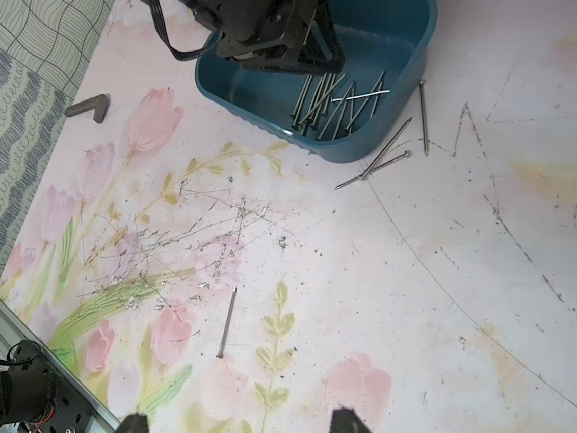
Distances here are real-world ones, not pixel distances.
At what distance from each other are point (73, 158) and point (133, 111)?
0.500 feet

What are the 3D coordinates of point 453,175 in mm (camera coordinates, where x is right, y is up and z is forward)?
(145, 33, 339)

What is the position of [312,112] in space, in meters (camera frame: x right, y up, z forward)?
(0.024, 0.110, 0.409)

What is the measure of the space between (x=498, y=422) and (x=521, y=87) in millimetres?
260

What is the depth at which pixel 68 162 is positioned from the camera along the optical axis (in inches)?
22.93

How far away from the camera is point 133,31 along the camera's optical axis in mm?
608

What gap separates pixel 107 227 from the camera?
49.5 cm

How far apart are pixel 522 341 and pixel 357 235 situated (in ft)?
0.479

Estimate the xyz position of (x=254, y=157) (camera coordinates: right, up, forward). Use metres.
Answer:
(-0.045, 0.067, 0.428)

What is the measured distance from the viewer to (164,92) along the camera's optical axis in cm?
52.8

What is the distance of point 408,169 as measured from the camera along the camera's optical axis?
1.167ft

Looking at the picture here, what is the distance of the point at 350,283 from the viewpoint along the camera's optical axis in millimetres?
342

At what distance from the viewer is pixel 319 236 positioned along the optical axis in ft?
1.205

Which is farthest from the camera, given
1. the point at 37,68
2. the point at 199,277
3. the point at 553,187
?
the point at 37,68

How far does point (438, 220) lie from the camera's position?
1.090ft

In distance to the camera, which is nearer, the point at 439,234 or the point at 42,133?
the point at 439,234

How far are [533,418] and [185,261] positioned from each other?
35.0 centimetres

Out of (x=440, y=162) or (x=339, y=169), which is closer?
(x=440, y=162)

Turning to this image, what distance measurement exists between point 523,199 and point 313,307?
19.4 cm

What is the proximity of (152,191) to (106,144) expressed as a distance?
0.514ft

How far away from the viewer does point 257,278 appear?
0.379m

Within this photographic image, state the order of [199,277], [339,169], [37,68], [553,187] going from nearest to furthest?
[553,187] < [339,169] < [199,277] < [37,68]

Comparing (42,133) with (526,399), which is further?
(42,133)
